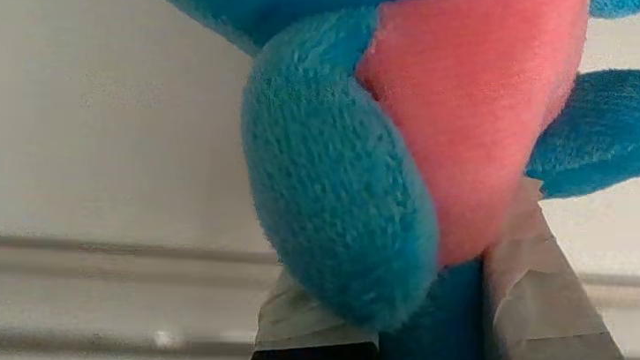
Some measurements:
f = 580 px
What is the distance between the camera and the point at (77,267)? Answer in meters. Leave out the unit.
0.196
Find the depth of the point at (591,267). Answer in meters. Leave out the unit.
0.217
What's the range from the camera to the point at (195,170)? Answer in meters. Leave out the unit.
0.204
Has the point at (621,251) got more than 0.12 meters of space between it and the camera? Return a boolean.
true
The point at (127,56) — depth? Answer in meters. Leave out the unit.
0.207
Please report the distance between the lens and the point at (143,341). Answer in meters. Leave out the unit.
0.197
